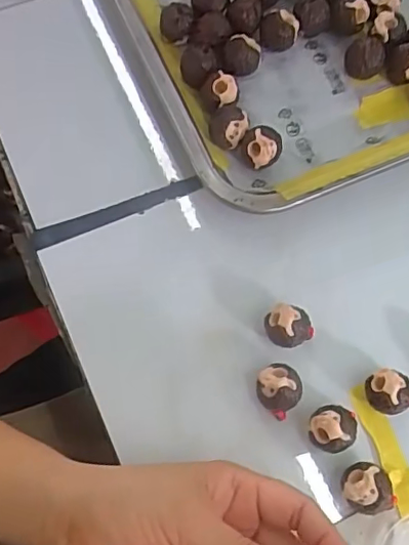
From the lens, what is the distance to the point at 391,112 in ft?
1.277

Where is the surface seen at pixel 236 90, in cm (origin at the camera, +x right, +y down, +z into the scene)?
(2.0, -11.6, 36.8)

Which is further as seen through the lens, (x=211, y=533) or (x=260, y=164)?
(x=260, y=164)

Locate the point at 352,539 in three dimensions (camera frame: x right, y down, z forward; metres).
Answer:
(0.078, 0.142, 0.299)

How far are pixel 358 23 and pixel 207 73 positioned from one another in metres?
0.115

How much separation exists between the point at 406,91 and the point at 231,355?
22.2cm

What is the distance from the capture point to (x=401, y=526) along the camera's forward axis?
29.9 cm

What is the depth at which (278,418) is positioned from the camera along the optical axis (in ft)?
1.026

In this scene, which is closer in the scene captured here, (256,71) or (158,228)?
(158,228)

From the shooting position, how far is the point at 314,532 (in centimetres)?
26.0

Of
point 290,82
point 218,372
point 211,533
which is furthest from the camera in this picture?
point 290,82

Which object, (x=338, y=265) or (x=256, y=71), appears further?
(x=256, y=71)

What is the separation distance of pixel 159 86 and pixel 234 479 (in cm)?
24.2

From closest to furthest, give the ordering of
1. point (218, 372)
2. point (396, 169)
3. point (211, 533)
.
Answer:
point (211, 533) < point (218, 372) < point (396, 169)

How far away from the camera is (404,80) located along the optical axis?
391mm

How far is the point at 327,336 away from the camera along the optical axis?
1.112 ft

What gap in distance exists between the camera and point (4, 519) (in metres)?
0.273

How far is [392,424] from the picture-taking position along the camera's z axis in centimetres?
31.6

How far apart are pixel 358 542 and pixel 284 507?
6.0 centimetres

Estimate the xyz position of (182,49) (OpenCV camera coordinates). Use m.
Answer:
(-0.014, -0.150, 0.391)

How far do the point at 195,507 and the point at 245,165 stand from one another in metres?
0.213

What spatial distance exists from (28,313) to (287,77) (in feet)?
1.254

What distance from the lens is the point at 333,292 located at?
0.344 m
